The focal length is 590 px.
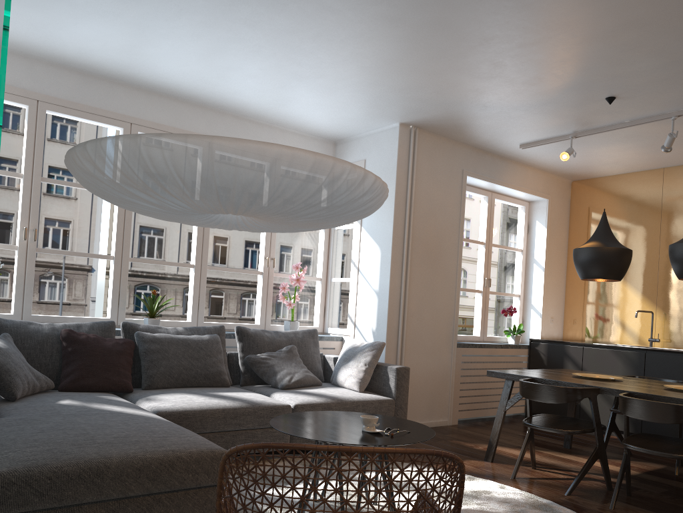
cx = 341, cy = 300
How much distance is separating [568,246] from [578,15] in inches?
162

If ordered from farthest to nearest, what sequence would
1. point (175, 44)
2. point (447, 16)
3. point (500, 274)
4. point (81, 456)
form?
point (500, 274) > point (175, 44) > point (447, 16) > point (81, 456)

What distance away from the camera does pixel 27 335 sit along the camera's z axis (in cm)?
379

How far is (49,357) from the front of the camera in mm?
3797

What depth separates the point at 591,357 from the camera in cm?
601

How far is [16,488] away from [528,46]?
3.63 metres

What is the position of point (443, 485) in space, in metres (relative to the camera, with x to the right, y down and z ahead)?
(0.27, 0.49, 1.57)

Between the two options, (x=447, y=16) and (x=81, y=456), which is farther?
(x=447, y=16)

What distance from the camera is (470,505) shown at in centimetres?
333

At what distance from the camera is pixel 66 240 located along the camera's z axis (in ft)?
176

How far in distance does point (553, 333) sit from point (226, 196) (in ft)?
18.1

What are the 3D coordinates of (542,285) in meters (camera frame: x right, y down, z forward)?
(2.31, -0.18, 6.77)

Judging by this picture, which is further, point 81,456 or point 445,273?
point 445,273

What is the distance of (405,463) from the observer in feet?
13.7

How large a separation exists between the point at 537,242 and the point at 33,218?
5195mm

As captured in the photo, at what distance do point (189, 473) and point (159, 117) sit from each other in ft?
11.3

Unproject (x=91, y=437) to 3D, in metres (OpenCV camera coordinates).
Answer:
(-1.09, 0.59, 2.57)

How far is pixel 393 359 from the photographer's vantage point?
536 centimetres

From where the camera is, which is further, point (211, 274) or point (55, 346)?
point (211, 274)

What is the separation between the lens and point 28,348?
3.75 meters

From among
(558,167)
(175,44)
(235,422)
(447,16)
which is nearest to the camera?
(447,16)

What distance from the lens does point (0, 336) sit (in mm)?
3589

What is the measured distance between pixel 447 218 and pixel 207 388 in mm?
2896
